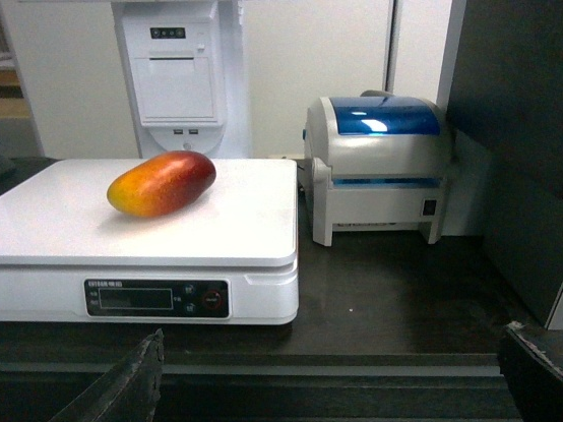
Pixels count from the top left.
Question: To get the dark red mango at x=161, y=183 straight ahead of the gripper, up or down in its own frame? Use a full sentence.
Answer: For pointing at the dark red mango at x=161, y=183, the required vertical shift in the gripper's own frame is down.

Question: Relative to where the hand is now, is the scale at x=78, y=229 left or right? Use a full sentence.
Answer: The scale at x=78, y=229 is positioned to the gripper's left.

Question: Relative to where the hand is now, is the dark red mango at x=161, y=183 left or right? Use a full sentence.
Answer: The dark red mango at x=161, y=183 is positioned to the gripper's left.

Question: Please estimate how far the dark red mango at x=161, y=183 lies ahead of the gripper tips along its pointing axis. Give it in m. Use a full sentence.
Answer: In the gripper's forward direction, the gap from the tips to the dark red mango at x=161, y=183 measures 0.308 m.

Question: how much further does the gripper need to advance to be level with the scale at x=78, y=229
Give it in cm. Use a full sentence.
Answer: Looking down the gripper's axis, the fingertips are behind the scale at x=78, y=229 by 28.6 cm.

